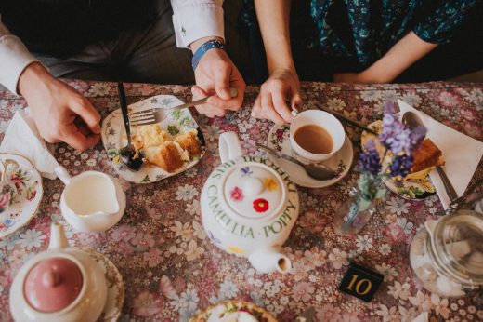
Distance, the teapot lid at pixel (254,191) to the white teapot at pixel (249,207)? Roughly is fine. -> 2 centimeters
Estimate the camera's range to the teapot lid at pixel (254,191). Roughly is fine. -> 57 centimeters
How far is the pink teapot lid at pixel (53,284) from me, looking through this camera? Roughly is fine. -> 53 centimeters
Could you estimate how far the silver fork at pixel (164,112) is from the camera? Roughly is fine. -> 77 centimeters
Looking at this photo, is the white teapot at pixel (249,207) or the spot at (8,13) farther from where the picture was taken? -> The spot at (8,13)
